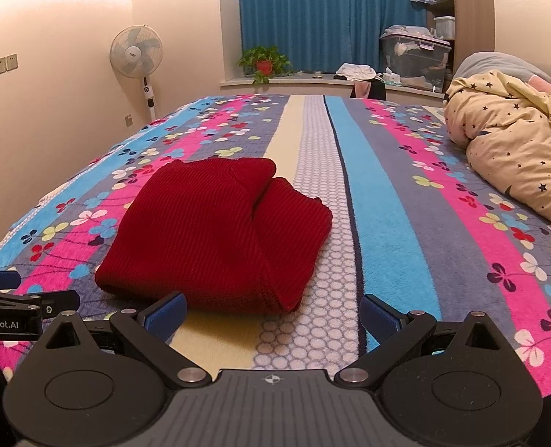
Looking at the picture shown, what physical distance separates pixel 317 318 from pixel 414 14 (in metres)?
3.087

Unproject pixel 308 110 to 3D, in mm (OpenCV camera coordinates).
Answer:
(152, -517, 1183)

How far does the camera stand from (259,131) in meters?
0.908

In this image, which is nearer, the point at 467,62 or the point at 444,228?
the point at 444,228

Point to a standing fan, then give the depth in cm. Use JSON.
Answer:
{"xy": [138, 58], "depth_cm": 161.8}

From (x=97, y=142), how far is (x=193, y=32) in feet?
3.807

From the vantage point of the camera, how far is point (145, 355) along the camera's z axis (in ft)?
0.198

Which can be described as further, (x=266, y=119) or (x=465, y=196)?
(x=266, y=119)

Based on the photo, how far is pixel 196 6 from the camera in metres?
1.635

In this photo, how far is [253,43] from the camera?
2.348 meters

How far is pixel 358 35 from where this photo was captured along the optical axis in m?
2.132

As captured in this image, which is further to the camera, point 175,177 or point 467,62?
point 467,62

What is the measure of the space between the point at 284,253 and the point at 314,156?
0.452 meters

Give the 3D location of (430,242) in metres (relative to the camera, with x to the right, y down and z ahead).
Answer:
(0.255, 0.030, 0.402)

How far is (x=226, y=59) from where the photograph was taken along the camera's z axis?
6.555ft

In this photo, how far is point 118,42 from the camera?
150.3 cm

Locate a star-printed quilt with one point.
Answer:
(511, 150)

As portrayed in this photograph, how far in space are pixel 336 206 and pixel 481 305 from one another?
0.304 meters

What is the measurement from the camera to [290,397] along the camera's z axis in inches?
1.95
